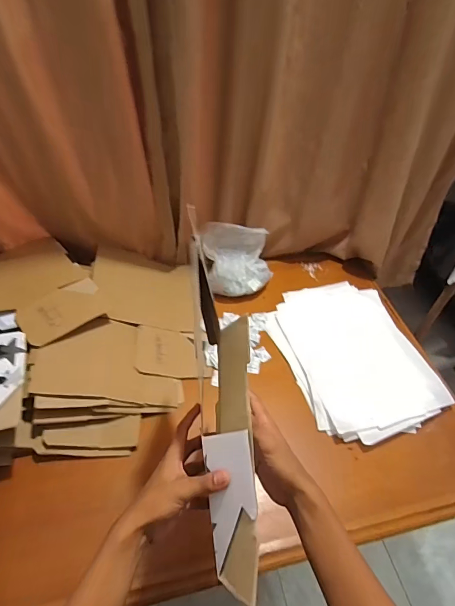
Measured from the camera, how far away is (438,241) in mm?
2116

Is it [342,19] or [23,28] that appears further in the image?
[342,19]

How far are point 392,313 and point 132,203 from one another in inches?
30.90

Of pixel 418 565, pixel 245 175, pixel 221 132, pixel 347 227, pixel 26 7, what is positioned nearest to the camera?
pixel 26 7

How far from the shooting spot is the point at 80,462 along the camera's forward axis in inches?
30.30

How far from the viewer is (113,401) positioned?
30.43 inches

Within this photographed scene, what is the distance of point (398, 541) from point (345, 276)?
0.982 m

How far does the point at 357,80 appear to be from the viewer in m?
0.792

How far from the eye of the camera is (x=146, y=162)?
85.6 cm

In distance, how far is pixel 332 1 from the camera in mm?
694

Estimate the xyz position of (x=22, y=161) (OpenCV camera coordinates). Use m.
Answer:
(-0.464, -0.322, 0.832)

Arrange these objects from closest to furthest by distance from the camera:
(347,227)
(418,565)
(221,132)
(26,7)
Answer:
(26,7) < (221,132) < (347,227) < (418,565)

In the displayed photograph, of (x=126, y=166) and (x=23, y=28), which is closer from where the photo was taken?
(x=23, y=28)

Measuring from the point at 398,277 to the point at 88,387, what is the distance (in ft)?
3.416

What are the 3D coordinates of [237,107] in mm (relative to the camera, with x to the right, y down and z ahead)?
(21, -428, 802)

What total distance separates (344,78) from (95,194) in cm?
63.0

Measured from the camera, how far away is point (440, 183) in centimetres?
104.1

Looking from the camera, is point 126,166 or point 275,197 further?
point 275,197

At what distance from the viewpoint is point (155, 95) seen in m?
0.731

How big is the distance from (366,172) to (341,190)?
0.077 m

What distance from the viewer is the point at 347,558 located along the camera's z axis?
0.387 m

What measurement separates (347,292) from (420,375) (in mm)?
306

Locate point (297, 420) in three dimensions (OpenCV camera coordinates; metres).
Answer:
(0.157, 0.264, 0.837)
